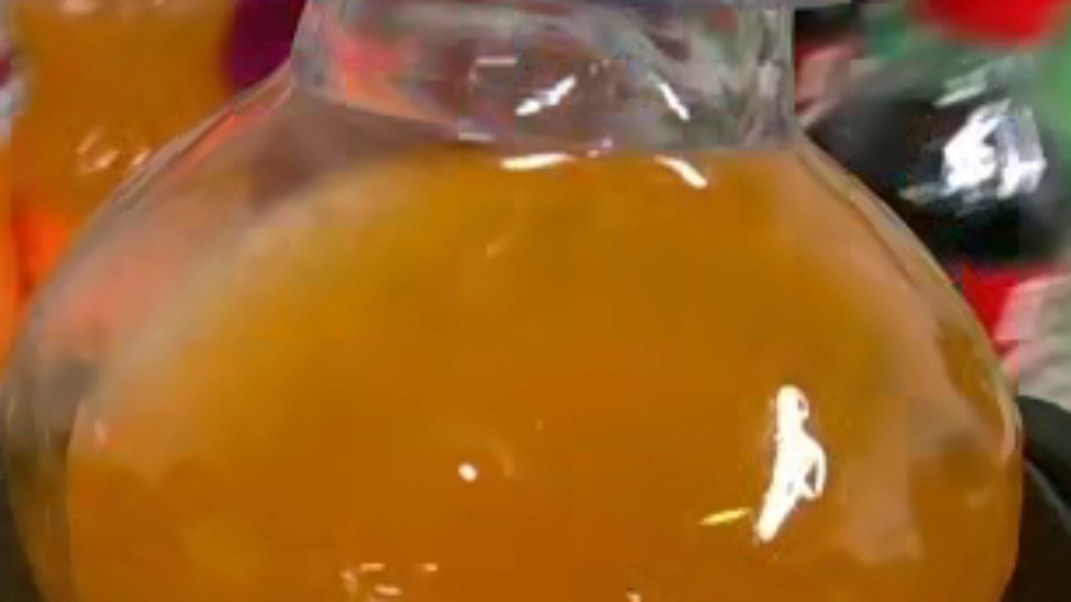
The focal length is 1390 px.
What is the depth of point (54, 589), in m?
0.073
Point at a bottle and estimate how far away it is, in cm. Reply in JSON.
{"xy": [523, 491], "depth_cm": 6.6}
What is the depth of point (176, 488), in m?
0.067
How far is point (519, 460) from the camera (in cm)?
6.6
